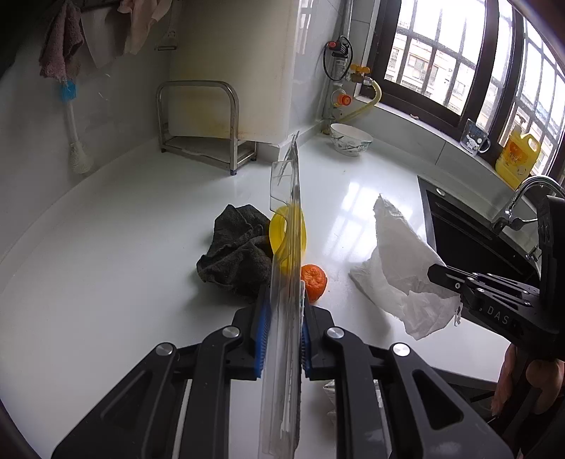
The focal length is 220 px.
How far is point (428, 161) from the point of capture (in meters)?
0.532

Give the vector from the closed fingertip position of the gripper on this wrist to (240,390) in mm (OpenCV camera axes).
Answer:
(-37, 101, 23)

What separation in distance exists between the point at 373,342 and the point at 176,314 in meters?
0.210

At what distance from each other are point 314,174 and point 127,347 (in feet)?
1.356

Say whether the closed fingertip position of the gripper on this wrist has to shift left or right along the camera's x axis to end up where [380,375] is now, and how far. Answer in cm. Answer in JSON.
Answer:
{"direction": "right", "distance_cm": 3.7}

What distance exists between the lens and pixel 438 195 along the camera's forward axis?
1.567 ft

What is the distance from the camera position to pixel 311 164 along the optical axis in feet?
1.457

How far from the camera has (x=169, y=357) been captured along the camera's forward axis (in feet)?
0.197

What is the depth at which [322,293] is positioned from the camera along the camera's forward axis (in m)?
0.221

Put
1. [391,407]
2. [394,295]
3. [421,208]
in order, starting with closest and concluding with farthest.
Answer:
1. [391,407]
2. [394,295]
3. [421,208]

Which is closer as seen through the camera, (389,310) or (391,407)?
(391,407)

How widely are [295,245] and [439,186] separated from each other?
0.644 m

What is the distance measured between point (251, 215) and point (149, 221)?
0.154 m

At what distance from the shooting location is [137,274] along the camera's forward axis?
0.697 ft

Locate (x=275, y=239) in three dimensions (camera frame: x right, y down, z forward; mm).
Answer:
(-7, 3, 206)

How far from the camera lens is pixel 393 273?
0.208 m

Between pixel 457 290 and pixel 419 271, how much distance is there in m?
0.051

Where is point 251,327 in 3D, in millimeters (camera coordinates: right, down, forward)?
(-13, 38, 84)

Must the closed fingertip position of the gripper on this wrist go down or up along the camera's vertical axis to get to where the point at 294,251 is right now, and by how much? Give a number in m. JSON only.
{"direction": "up", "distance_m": 0.027}

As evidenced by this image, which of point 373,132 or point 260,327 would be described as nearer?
point 260,327

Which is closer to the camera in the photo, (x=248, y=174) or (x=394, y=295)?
(x=394, y=295)

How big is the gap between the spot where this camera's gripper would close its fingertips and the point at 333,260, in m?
0.156

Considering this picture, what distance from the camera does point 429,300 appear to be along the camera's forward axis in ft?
0.573

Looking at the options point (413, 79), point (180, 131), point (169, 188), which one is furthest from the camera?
point (413, 79)

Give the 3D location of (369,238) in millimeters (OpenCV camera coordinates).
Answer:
(132, 3, 311)

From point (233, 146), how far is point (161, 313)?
0.901ft

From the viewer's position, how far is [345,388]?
0.051 metres
